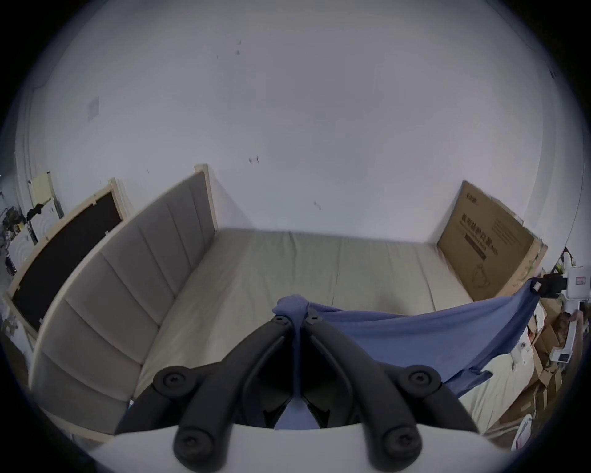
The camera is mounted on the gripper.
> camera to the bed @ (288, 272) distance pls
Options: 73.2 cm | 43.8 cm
73.2 cm
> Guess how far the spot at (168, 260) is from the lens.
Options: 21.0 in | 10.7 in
21.0 in
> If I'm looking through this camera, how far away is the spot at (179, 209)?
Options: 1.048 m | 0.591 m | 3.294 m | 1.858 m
0.591 m
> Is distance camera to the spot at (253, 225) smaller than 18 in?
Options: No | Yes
No
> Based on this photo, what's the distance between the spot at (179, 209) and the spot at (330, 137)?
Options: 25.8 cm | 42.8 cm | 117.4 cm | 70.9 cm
70.9 cm
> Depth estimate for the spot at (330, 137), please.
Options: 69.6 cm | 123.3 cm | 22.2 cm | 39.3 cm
69.6 cm
